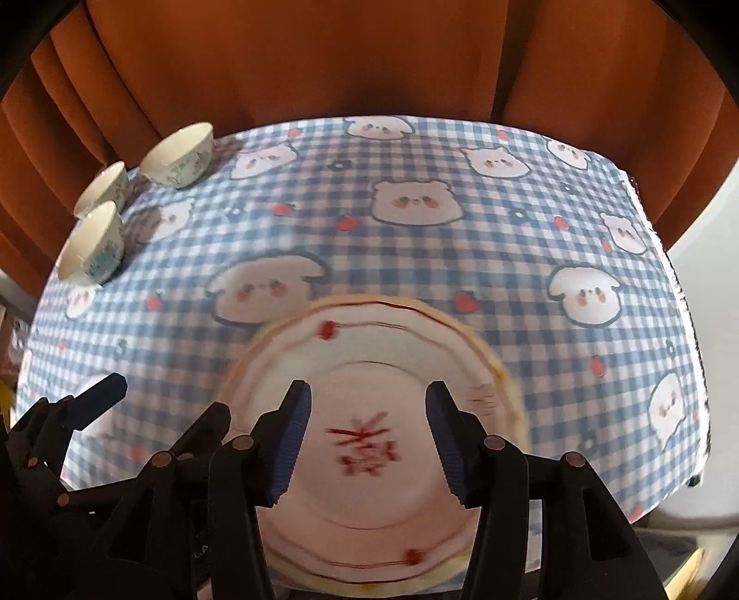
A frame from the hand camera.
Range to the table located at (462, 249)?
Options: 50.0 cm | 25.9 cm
25.9 cm
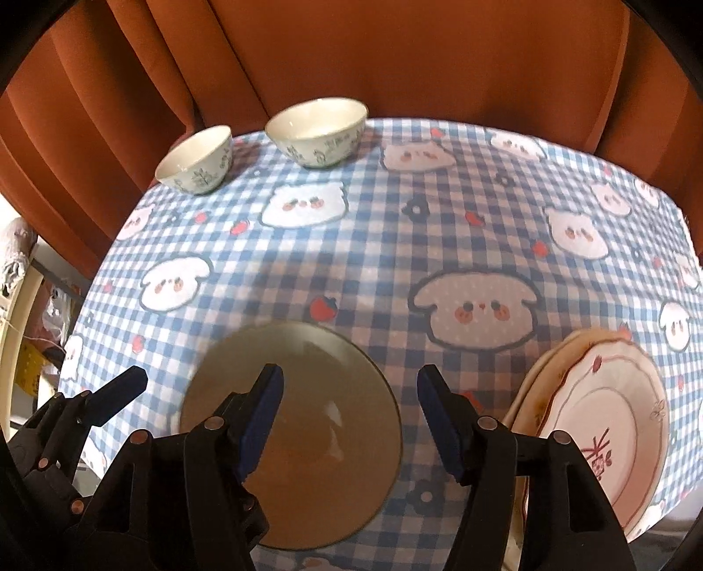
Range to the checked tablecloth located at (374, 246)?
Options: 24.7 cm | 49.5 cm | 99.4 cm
24.7 cm
